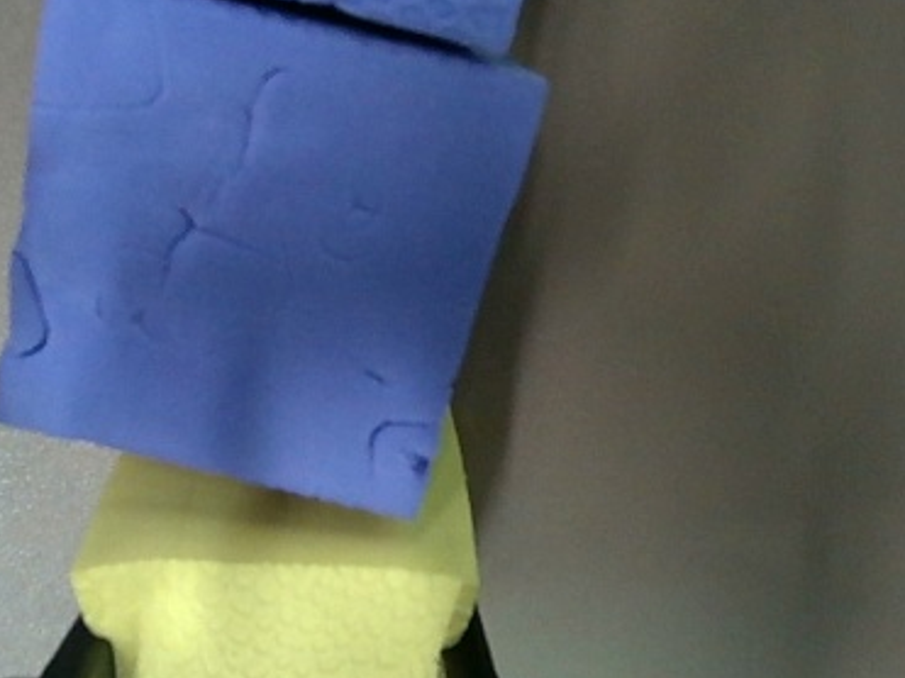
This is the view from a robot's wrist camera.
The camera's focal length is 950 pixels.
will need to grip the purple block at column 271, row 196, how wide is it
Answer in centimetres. 5.8 centimetres
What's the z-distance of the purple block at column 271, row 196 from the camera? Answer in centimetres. 11.6 centimetres
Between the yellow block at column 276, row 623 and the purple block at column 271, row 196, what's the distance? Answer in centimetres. 6.1 centimetres
